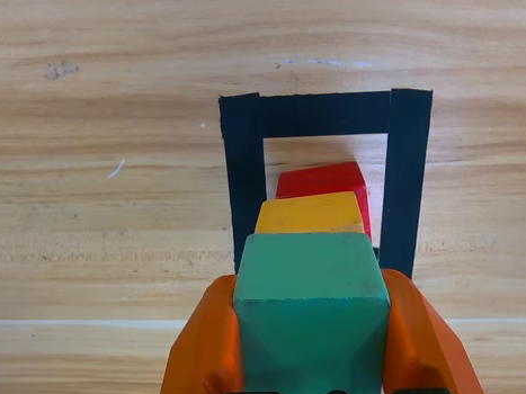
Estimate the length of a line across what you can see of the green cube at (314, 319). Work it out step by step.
Actual span ≈ 3.8 cm
Endpoints: (238, 319), (386, 319)
Apparent span = 386 - 238 = 148 px
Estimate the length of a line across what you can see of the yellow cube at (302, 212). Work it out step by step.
Actual span ≈ 4.0 cm
Endpoints: (259, 213), (360, 212)
Apparent span = √((360 - 259)² + (213 - 212)²) = 101 px
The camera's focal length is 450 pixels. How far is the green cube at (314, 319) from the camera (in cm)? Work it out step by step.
Depth = focal length × actual span / apparent span = 450 × 3.8 / 148 = 11.6 cm
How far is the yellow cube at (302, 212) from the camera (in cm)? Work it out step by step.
Depth = focal length × actual span / apparent span = 450 × 4.0 / 101 = 17.8 cm
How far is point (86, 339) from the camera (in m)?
0.287
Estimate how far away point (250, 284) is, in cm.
11.8
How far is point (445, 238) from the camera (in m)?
0.243
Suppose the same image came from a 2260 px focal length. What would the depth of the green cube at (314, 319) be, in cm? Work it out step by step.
Depth = focal length × actual span / apparent span = 2260 × 3.8 / 148 = 58.0 cm
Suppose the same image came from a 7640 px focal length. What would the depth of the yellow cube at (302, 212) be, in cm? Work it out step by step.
Depth = focal length × actual span / apparent span = 7640 × 4.0 / 101 = 302.6 cm
